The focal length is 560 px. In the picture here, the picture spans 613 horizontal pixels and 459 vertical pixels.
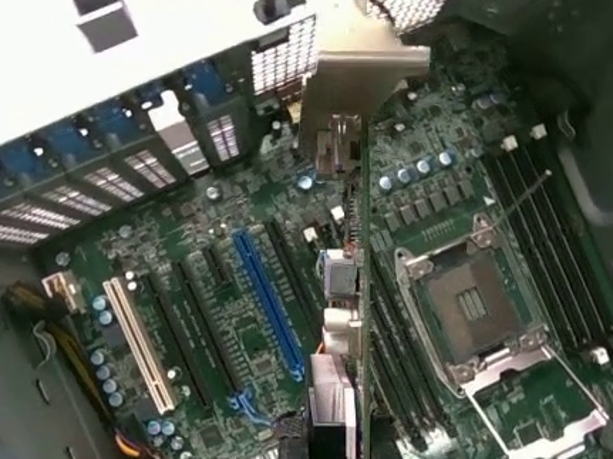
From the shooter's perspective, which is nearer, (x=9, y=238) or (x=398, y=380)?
(x=9, y=238)

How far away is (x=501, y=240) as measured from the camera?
0.36m

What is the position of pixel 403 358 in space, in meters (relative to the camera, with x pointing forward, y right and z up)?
(0.348, 0.061, -0.082)

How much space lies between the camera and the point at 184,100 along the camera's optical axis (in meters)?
0.25

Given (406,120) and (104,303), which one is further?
(406,120)

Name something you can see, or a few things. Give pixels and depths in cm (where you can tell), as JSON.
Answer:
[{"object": "silver metal end bracket", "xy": [370, 76]}, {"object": "gpu", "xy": [336, 390], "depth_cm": 14.2}, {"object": "square silver CPU socket", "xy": [475, 311], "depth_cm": 35.5}]

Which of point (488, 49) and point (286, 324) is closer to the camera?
point (286, 324)

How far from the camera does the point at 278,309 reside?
1.111ft

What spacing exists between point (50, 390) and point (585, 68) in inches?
13.36

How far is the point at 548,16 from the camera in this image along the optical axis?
0.31m

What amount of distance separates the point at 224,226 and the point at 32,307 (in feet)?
0.40

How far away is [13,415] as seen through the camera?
0.805 ft

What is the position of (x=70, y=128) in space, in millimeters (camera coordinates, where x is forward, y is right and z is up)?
(229, -96, 41)

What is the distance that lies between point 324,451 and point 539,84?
30.3cm

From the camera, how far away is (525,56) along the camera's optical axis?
14.09 inches

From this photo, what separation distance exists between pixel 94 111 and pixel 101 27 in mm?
148

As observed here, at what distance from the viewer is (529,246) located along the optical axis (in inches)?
14.15

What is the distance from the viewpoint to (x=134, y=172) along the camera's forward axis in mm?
285
